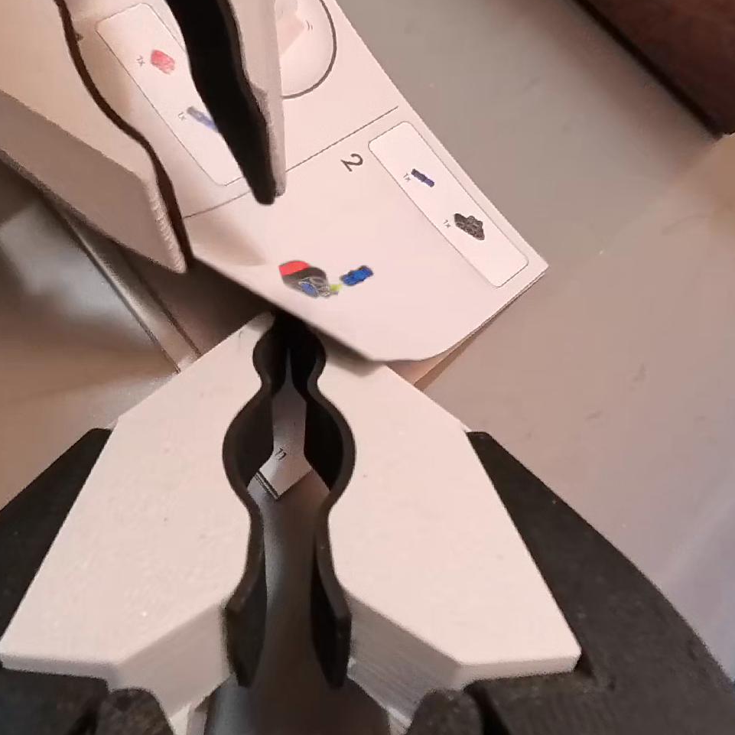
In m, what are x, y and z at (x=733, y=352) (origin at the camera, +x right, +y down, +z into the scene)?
(0.110, -0.005, 0.205)

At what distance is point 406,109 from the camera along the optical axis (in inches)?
7.39

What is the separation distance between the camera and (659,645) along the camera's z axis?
0.070 m

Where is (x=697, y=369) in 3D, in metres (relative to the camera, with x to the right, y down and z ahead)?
(0.096, 0.001, 0.198)

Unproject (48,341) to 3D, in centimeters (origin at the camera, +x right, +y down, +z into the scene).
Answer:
(-7.4, -0.6, 13.3)

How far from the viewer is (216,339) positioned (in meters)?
0.146

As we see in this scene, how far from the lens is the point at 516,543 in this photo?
0.260 feet

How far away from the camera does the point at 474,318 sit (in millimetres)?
173

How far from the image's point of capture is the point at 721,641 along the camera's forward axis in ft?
0.572

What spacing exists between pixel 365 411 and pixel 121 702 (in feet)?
0.181

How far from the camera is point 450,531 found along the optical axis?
0.080 m

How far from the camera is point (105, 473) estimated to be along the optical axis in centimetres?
8.2

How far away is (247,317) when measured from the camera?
0.494 ft
